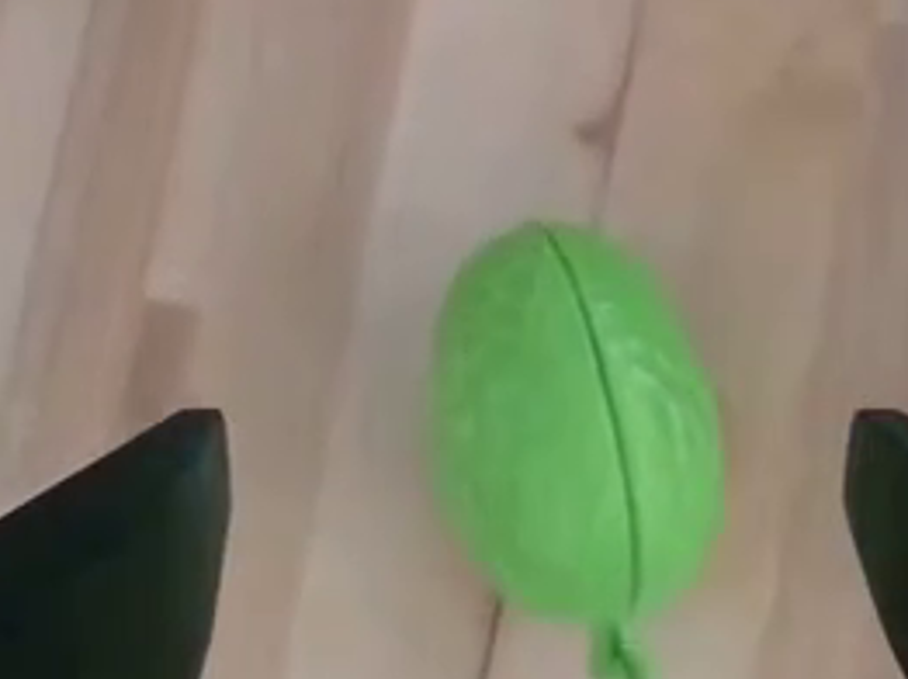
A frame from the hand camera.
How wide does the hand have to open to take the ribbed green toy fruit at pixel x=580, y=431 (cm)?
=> Somewhere near 4.9 cm.
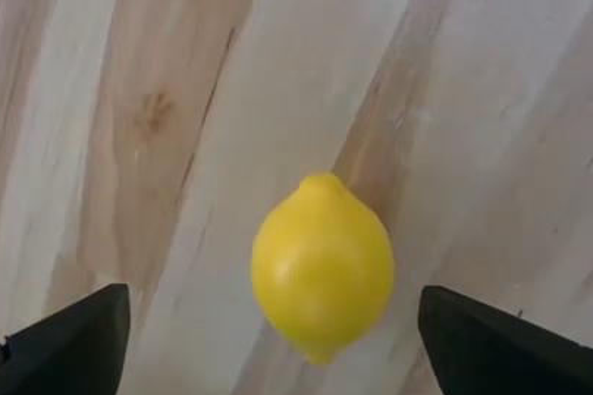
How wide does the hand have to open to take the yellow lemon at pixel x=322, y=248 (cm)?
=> Somewhere near 4.5 cm.
